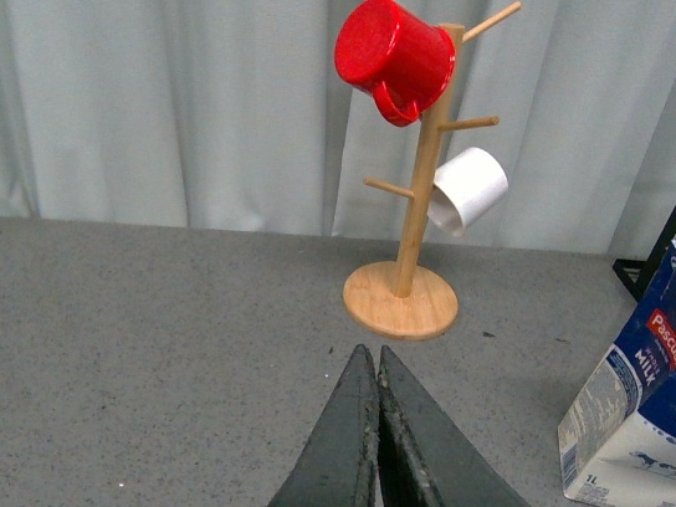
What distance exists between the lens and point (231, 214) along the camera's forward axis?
0.665m

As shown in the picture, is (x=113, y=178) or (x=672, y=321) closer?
(x=672, y=321)

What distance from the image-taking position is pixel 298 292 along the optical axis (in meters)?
0.568

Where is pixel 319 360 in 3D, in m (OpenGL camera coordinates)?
(-0.018, -0.105, -0.480)

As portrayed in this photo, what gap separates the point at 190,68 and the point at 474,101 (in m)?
0.326

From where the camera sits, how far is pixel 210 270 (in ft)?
1.938

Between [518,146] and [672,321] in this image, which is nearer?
[672,321]

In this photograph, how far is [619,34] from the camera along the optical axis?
0.551 m

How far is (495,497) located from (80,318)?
1.719 ft

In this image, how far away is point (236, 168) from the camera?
0.629 meters

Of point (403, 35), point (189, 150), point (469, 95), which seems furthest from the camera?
point (189, 150)

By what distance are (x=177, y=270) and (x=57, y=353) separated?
0.167 meters

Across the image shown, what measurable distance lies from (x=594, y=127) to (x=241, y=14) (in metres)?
0.428

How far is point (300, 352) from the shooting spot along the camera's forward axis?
19.18 inches

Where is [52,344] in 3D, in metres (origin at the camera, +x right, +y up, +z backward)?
(-0.276, -0.088, -0.464)

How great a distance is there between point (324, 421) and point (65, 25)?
0.610 meters

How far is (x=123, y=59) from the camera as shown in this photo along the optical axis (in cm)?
55.3

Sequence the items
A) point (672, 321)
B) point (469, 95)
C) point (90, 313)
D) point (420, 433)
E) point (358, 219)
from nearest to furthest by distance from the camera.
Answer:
1. point (420, 433)
2. point (672, 321)
3. point (90, 313)
4. point (469, 95)
5. point (358, 219)

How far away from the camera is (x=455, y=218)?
1.744 ft

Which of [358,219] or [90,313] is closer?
[90,313]

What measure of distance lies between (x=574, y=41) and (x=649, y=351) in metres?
0.375

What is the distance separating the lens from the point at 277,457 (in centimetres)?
38.4

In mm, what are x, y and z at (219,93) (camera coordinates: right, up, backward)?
(-138, 185, -579)
